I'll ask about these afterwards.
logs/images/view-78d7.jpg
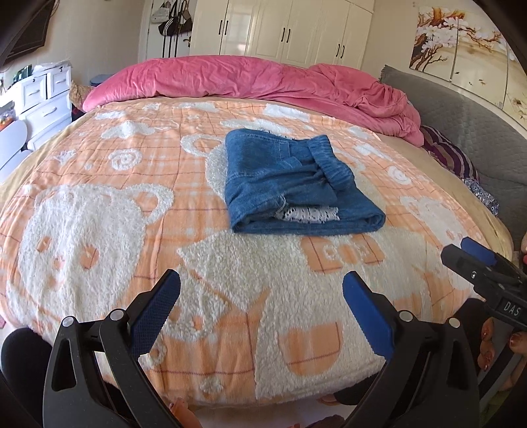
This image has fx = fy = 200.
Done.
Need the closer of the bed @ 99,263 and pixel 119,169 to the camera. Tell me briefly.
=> The bed @ 99,263 is nearer.
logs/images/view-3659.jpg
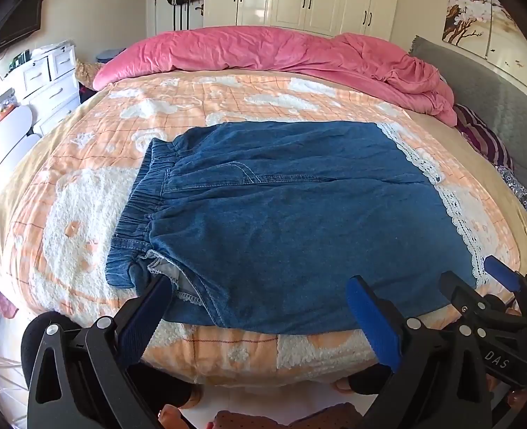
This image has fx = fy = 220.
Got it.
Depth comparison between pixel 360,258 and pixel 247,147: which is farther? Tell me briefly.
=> Pixel 247,147 is more distant.
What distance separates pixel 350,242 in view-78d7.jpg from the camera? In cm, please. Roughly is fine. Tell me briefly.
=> 22 centimeters or so.
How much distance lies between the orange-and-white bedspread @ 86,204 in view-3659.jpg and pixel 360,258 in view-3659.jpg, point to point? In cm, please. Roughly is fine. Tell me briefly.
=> roughly 33 centimeters
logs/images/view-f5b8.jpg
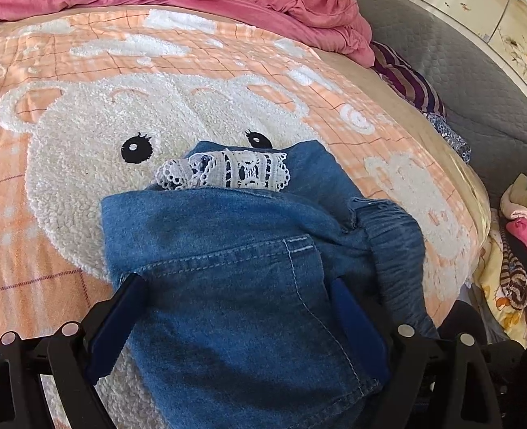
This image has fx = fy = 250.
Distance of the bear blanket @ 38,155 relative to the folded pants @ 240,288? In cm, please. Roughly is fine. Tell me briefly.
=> Estimated: 17 centimeters.
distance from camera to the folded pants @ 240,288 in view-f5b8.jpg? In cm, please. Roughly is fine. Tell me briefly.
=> About 10 centimeters from the camera.
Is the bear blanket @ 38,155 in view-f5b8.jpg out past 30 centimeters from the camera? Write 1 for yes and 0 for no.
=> 0
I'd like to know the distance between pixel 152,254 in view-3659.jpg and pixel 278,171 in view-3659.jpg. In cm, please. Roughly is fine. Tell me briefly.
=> About 16 centimeters apart.
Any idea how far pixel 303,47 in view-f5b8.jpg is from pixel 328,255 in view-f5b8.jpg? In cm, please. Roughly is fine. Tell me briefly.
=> It comes to 65 centimeters.
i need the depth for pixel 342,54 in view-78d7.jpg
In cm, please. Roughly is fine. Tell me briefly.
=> 194 centimeters or so.
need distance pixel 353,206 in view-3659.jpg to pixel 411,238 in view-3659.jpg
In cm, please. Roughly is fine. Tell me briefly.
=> The distance is about 9 centimeters.
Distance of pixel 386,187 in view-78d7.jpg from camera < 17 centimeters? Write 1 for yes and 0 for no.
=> 0
